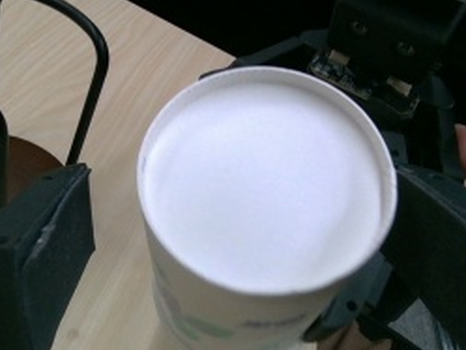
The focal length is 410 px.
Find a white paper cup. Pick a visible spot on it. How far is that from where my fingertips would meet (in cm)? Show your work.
Where the fingertips would meet: at (233, 188), depth ≈ 11.4 cm
White paper cup: at (268, 178), depth ≈ 8.7 cm
Forward = object depth - fingertip depth = 8.7 - 11.4 = -2.7 cm
Right of the fingertips ≈ 0.5 cm
Down from the fingertips ≈ -0.4 cm
Total distance = √(forward² + right² + down²) = √((-2.7)² + 0.5² + (-0.4)²) = 2.8 cm
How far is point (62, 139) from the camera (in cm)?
31.7
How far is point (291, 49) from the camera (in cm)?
18.5
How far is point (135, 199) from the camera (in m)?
0.30
